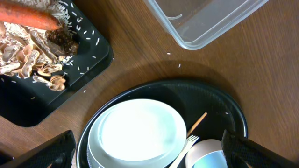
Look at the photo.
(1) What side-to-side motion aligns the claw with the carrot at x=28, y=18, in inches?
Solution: Estimate: 5.8 in to the left.
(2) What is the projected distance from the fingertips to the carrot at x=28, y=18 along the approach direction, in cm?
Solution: Around 12.6 cm to go.
